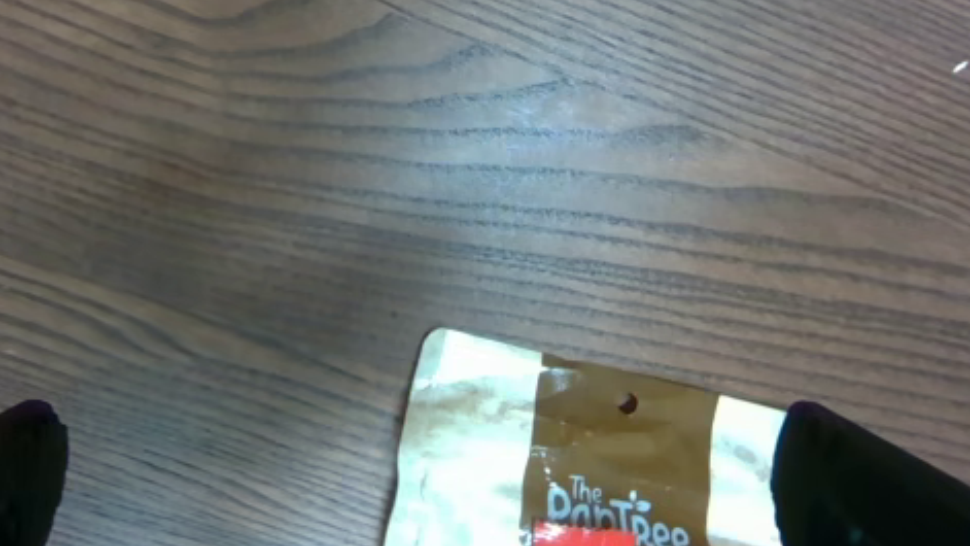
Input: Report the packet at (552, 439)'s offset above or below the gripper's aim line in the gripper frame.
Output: 114 mm down.
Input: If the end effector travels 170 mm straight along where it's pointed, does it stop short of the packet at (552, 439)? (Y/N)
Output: N.
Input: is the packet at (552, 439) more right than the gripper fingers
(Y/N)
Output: Y.
